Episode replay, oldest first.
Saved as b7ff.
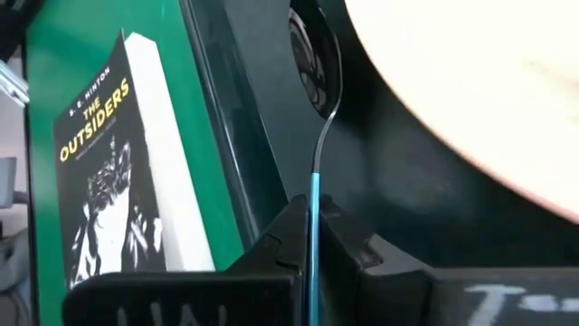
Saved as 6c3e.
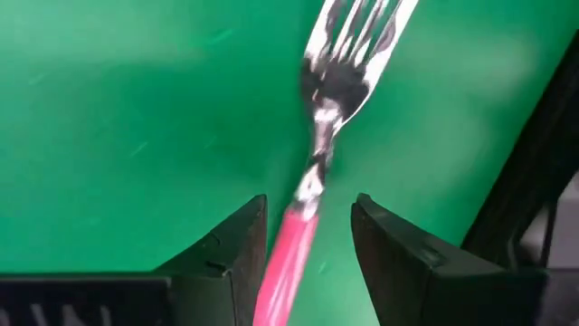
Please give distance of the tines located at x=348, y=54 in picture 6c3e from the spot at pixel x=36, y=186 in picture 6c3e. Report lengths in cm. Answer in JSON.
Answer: {"answer_cm": 13.3}
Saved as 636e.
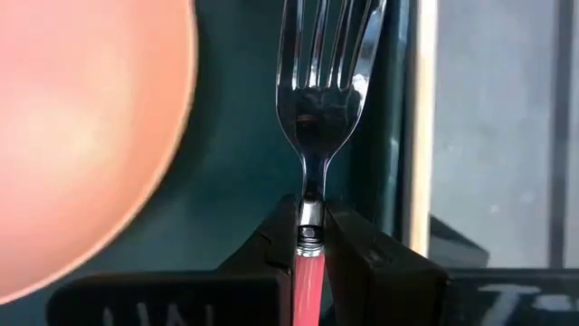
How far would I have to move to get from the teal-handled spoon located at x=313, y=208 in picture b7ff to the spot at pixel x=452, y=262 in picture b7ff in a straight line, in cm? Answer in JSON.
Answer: {"answer_cm": 6.6}
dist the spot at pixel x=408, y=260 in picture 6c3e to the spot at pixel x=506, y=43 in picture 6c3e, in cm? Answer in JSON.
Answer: {"answer_cm": 9.4}
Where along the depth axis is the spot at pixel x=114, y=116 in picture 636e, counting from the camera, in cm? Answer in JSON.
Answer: {"answer_cm": 16.3}
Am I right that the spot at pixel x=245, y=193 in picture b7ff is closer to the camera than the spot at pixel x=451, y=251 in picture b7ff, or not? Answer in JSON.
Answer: {"answer": false}
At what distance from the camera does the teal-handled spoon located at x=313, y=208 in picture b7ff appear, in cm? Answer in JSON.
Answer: {"answer_cm": 9.3}
